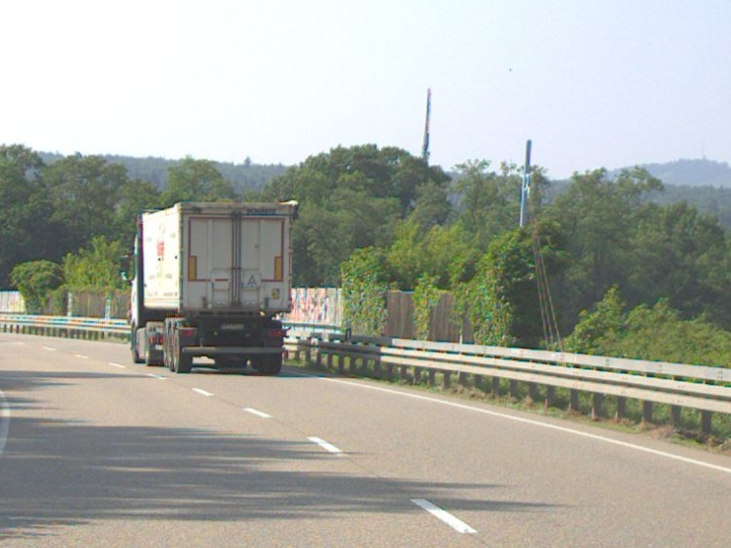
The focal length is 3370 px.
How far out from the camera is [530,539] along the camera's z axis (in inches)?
881

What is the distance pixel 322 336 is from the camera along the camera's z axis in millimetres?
73808

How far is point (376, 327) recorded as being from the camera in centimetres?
7957

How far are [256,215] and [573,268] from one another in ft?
26.0

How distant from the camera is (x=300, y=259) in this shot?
72903 millimetres

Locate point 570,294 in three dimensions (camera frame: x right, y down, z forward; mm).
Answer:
(4754, 476, 78201)

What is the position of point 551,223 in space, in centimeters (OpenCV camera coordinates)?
(426, -114, 7748)

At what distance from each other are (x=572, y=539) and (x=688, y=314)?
4812 cm

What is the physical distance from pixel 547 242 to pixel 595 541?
2202 inches

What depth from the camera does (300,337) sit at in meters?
74.0

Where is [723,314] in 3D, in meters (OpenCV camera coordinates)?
(7.37, 0.84, 69.59)

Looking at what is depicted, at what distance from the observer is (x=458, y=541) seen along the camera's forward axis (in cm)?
2238

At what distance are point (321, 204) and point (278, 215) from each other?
0.96 metres

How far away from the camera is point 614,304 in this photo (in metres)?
76.1

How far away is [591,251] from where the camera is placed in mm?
77978

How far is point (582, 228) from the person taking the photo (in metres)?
78.5

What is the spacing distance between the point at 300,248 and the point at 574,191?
7.62 m
